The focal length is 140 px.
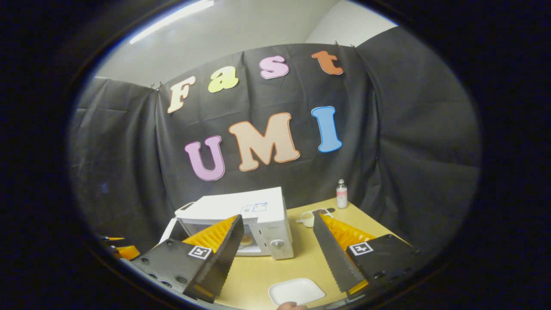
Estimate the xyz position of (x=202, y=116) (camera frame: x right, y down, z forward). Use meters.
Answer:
(-0.495, -0.310, 0.800)

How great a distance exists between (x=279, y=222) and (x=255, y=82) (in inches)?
35.08

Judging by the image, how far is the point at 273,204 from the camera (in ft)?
1.482

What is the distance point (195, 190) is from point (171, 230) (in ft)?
1.946

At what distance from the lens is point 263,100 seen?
790mm

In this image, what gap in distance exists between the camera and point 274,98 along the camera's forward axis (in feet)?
2.593

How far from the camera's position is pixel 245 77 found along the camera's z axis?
2.534ft

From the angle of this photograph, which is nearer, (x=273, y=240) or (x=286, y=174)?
(x=273, y=240)

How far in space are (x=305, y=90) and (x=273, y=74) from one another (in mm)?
253

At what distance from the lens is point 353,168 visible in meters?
0.867

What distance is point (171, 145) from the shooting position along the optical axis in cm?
81.1

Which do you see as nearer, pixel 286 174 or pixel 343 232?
pixel 343 232

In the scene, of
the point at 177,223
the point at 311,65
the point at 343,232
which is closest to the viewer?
the point at 343,232

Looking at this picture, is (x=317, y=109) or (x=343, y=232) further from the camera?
(x=317, y=109)

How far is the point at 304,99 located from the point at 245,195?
28.26 inches

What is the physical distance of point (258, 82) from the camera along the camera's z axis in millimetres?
781

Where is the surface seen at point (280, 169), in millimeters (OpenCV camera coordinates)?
(24, 82, 832)

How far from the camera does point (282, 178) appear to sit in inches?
33.11

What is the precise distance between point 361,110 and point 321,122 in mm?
347

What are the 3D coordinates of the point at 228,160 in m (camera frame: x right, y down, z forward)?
(-0.291, 0.020, 0.817)

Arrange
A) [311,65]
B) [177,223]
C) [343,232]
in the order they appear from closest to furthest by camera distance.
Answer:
1. [343,232]
2. [177,223]
3. [311,65]

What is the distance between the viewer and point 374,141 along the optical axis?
2.671 feet

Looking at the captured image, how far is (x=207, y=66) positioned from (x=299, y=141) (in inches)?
39.60
